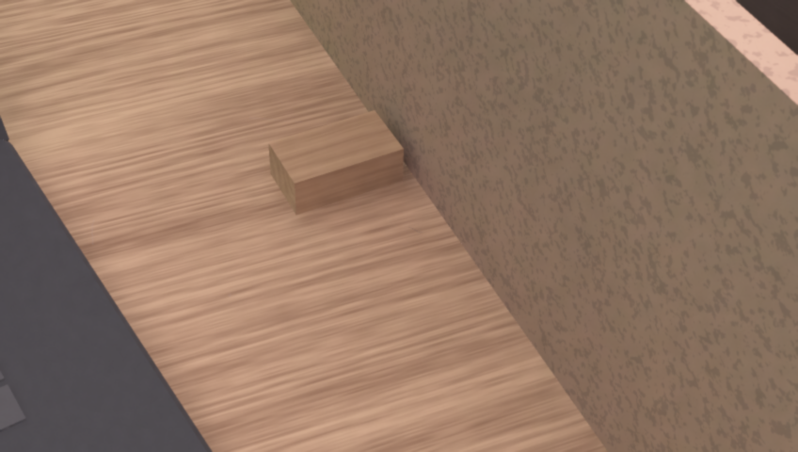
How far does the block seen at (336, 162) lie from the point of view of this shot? About 48.6cm.
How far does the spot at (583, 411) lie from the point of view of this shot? About 42.1cm.
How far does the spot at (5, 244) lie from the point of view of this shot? About 45.9cm.
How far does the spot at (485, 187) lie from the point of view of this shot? About 44.3cm.
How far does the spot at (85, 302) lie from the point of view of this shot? About 44.0cm.
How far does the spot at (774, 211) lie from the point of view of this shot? About 29.1cm.
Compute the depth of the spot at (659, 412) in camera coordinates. About 37.2cm.
